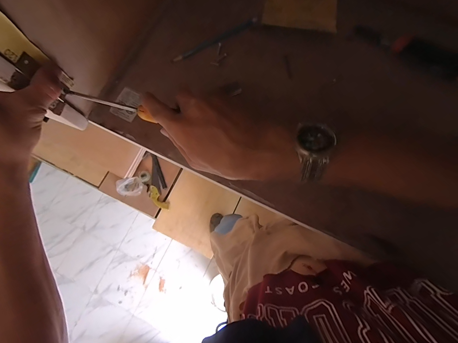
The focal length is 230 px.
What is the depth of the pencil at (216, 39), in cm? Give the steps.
Edge pixels: (174, 62), (258, 19)
True span across the view ~ 14.9 cm
Span in pixels = sqrt((258 - 174)**2 + (62 - 19)**2) = 94 px
Distance from the camera = focal length * true span / span in pixels = 230 * 14.9 / 94 = 36.5 cm
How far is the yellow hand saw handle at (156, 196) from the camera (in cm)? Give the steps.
Edge pixels: (148, 186), (168, 209)
True span across the view ~ 16.9 cm
Span in pixels = sqrt((168 - 148)**2 + (209 - 186)**2) = 30 px
Distance from the camera = focal length * true span / span in pixels = 230 * 16.9 / 30 = 129.6 cm
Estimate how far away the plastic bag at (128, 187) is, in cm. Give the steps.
Edge pixels: (115, 185), (143, 185)
True span across the view ~ 15.5 cm
Span in pixels = 143 - 115 = 28 px
Distance from the camera = focal length * true span / span in pixels = 230 * 15.5 / 28 = 127.3 cm
